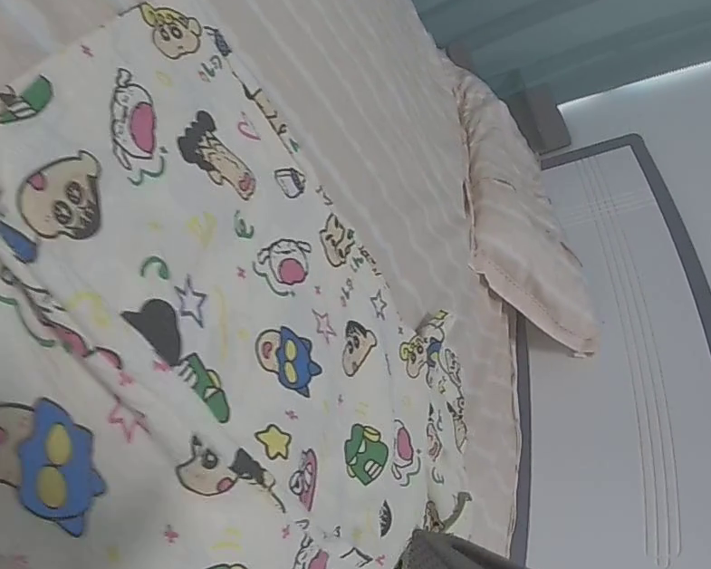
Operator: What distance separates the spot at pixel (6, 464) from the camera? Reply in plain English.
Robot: Around 11.5 cm.
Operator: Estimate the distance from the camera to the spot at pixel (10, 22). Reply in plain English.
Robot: The camera is 16.3 cm from the spot at pixel (10, 22).
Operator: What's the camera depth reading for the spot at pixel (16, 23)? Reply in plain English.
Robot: 16.6 cm or so.
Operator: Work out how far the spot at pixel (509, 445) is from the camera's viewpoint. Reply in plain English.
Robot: Roughly 89.2 cm from the viewpoint.
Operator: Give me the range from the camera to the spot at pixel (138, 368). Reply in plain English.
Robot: Approximately 16.3 cm.
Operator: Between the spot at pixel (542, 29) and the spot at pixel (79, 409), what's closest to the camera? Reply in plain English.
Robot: The spot at pixel (79, 409) is nearer the lens.
